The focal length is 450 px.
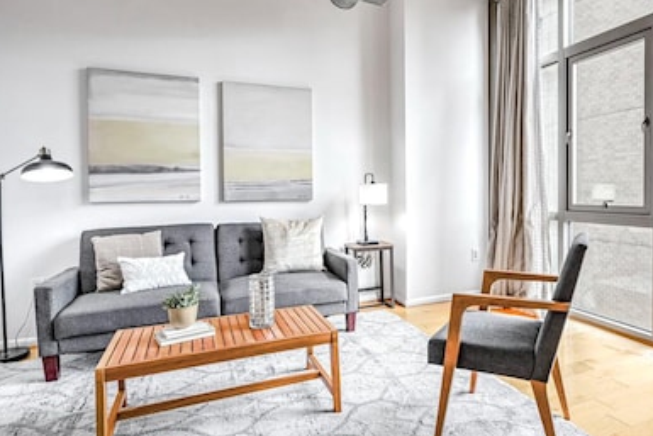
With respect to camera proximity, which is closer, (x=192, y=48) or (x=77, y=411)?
(x=77, y=411)

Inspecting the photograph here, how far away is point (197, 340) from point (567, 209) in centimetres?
300

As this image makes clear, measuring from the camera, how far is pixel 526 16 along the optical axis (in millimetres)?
3531

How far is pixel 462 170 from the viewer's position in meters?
4.19

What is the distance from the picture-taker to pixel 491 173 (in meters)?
4.06

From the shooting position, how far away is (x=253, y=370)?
113 inches

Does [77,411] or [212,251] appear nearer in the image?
[77,411]

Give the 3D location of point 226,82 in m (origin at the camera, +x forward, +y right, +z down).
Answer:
(3.88, -0.79, -1.15)

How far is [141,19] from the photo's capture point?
3.75m

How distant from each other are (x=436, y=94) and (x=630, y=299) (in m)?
2.39

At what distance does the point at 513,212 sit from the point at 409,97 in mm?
1409

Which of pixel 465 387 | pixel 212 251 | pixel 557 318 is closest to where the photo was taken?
pixel 557 318

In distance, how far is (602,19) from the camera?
10.2 feet

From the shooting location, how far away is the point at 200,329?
228 cm

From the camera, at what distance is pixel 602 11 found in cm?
312

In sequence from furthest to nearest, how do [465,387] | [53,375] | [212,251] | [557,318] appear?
[212,251], [53,375], [465,387], [557,318]

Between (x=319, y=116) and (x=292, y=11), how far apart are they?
96 centimetres

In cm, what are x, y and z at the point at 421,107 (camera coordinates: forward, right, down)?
(403, 91, -103)

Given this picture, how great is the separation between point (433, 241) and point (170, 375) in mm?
2412

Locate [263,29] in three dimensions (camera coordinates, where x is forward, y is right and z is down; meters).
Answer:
(3.98, -0.51, -1.66)

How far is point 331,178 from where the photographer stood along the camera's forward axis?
4170 millimetres

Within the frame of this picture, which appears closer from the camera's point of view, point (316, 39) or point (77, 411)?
point (77, 411)

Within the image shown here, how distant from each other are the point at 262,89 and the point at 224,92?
1.00 feet
